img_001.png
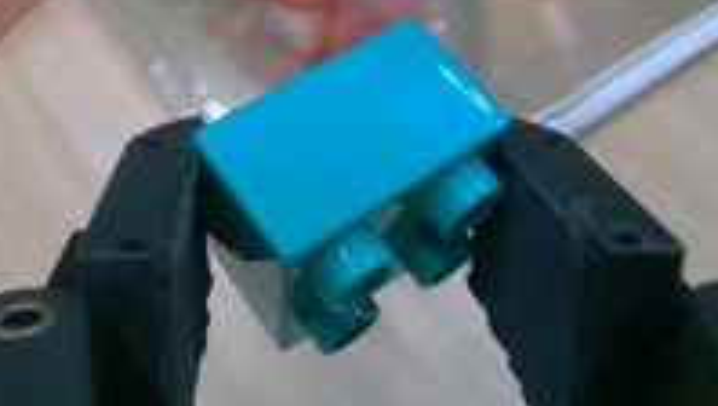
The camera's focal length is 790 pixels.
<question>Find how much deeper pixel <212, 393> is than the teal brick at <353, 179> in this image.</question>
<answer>3.8 inches</answer>
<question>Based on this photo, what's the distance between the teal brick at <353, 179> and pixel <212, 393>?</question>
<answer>4.3 inches</answer>
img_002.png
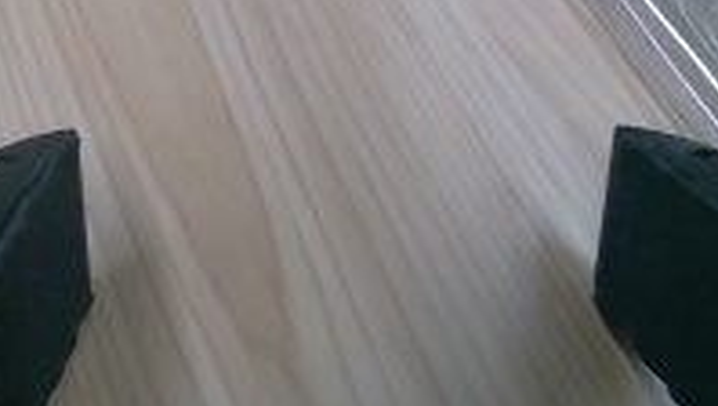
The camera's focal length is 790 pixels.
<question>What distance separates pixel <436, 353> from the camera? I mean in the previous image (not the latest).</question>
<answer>7.3 inches</answer>
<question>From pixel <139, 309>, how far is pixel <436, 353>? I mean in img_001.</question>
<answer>5.0 inches</answer>
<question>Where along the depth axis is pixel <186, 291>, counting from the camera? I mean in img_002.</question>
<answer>4.1 inches</answer>
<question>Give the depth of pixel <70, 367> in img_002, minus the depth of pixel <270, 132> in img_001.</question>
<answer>0.9 inches</answer>
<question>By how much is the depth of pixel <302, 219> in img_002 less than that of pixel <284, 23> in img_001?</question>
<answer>5.0 inches</answer>
